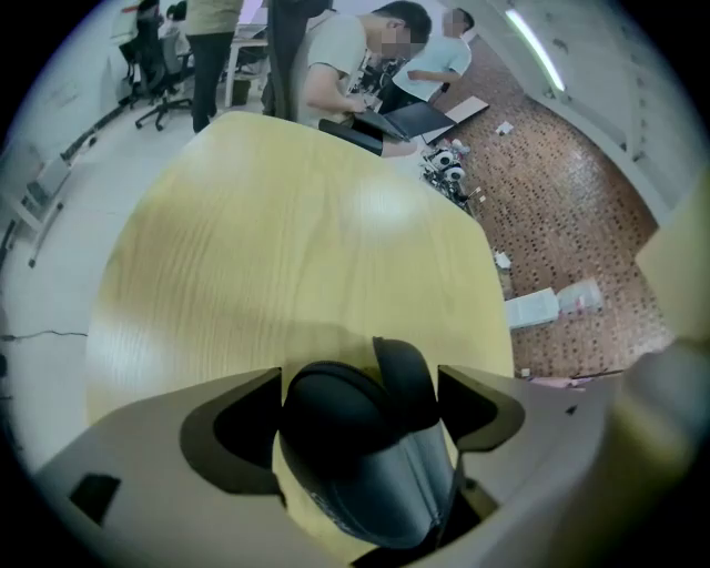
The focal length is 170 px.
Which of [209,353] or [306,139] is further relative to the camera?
[306,139]

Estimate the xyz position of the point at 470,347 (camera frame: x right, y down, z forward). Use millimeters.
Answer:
(171, 94, 220)

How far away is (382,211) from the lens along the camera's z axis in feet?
0.678

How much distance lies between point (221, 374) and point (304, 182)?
193 millimetres

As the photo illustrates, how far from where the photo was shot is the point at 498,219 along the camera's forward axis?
2052 millimetres

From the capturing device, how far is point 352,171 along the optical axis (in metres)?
0.205

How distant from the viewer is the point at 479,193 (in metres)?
2.378

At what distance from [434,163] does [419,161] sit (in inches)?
20.47

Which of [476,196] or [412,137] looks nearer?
[412,137]

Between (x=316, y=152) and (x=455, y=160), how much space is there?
3794mm

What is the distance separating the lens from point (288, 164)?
0.526 feet

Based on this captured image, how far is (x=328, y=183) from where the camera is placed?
0.587ft

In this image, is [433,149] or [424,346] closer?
[424,346]

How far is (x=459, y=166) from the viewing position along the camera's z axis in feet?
8.362

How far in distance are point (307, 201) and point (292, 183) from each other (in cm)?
2.9

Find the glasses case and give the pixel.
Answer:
(345, 434)

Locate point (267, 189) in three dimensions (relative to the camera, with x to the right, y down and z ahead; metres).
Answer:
(-0.090, -0.096, 0.140)

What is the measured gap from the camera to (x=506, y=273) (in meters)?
1.843
